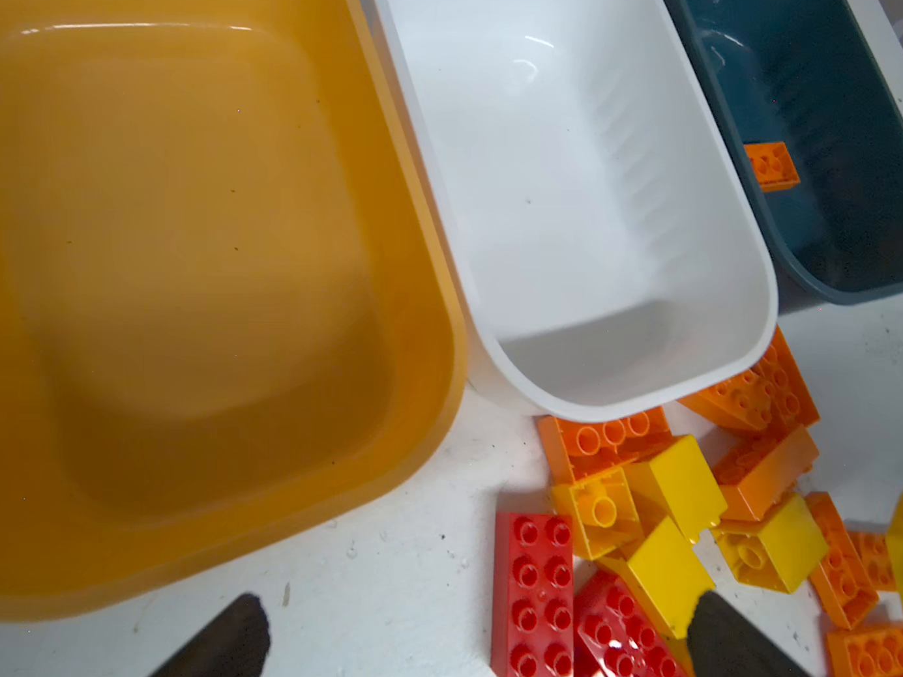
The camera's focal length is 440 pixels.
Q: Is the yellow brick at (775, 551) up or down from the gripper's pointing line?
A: Down.
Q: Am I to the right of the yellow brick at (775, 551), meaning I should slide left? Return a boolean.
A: False
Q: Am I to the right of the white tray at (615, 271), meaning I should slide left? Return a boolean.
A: False
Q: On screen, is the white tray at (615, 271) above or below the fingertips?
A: Above.
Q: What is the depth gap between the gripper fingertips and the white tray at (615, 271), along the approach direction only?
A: 19.8 centimetres.
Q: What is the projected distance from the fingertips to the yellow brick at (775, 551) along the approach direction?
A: 9.4 centimetres.
